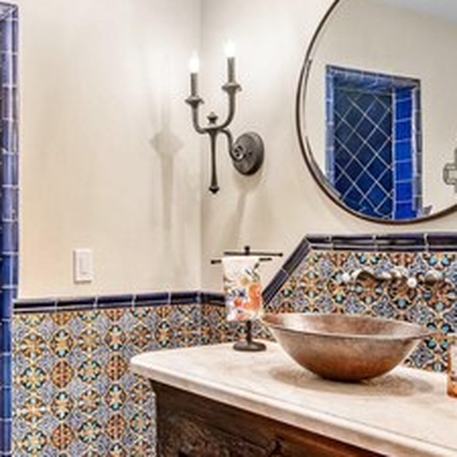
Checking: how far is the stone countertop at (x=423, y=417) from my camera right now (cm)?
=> Depth: 140.8 centimeters.
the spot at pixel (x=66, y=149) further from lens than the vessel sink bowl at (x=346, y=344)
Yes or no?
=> Yes
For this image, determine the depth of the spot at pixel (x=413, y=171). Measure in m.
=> Estimated at 1.898 meters.
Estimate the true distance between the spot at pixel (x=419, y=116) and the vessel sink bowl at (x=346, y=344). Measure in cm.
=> It comes to 68.9 centimeters.
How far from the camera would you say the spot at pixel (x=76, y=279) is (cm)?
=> The spot at pixel (x=76, y=279) sits about 235.6 centimeters away.
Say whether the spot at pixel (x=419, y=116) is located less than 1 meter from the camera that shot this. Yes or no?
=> No
